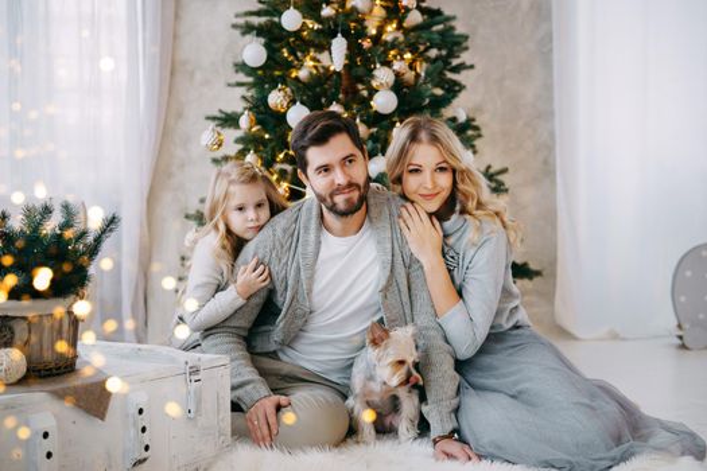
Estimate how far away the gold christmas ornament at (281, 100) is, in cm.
282.8
